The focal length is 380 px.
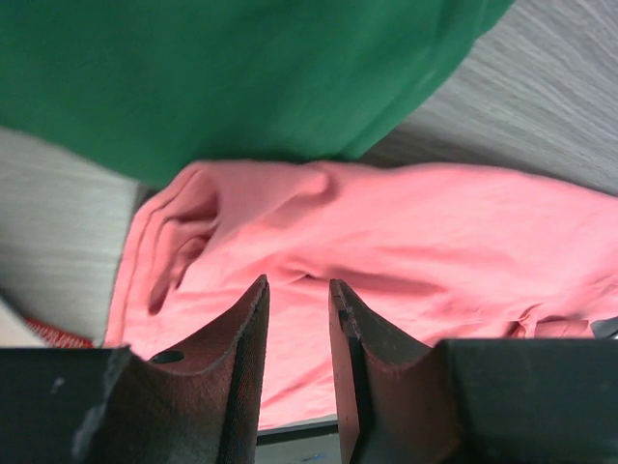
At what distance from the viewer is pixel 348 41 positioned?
0.127 m

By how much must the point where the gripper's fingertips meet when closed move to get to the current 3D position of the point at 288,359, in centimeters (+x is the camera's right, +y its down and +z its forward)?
(-1.5, 8.7, 17.0)

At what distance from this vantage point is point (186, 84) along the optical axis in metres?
0.126

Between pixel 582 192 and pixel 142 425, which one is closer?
pixel 142 425

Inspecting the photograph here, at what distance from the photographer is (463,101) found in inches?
8.38

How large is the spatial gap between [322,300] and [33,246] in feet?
0.577

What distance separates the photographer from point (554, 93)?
0.759ft

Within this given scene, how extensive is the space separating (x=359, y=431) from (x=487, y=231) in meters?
0.257

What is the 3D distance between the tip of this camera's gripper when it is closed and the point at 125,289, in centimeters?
12.0

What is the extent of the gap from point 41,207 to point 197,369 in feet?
0.500

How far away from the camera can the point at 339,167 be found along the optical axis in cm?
15.9

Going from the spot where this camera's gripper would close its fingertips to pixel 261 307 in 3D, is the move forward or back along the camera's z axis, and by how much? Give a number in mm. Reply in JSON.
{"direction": "back", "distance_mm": 34}

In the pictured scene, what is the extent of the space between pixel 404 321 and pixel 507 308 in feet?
0.461

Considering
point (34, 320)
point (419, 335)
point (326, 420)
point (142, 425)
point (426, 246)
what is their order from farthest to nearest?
point (326, 420) > point (419, 335) > point (426, 246) > point (34, 320) > point (142, 425)

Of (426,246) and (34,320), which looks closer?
(34,320)

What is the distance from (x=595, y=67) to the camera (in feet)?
0.751

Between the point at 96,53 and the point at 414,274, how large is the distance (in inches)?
9.91

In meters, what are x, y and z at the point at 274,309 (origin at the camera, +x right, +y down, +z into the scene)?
(-0.025, 0.053, 0.267)

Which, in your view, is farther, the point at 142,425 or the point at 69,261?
the point at 69,261

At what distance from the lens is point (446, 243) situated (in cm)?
27.9

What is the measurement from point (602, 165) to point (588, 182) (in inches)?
0.61

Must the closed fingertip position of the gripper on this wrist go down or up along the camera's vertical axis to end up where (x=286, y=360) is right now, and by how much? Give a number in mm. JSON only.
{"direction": "down", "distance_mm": 88}

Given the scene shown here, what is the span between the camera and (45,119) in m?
0.122

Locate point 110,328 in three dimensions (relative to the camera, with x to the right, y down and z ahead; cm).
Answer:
(-12.1, 5.7, 22.8)

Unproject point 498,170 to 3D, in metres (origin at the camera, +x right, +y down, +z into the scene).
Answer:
(0.125, -0.042, 0.249)

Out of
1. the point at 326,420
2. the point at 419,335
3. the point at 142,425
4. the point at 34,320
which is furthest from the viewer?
the point at 326,420

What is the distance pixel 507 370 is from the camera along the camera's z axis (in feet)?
0.109
